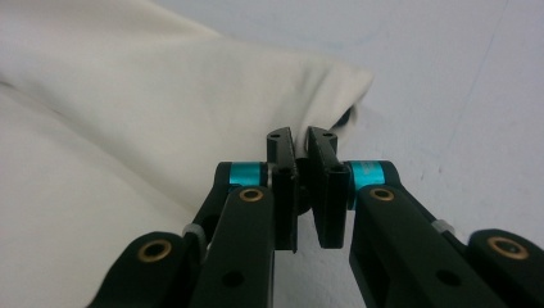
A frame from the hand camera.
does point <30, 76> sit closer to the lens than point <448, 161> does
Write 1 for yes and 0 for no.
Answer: 0
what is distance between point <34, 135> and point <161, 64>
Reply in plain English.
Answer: As the crow flies, point <34, 135> to point <161, 64> is 8 cm.
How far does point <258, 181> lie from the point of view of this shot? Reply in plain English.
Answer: Along the camera's viewing axis, point <258, 181> is 8 cm out.
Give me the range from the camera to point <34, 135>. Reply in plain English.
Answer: The photo places point <34, 135> at a depth of 15 cm.
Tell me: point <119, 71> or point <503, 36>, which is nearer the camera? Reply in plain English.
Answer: In the depth comparison of point <119, 71> and point <503, 36>, the closer one is point <119, 71>.
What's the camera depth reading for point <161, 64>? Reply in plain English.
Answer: The camera sees point <161, 64> at a depth of 15 cm.
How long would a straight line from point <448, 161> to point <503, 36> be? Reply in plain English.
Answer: Between point <448, 161> and point <503, 36>, the distance is 11 cm.
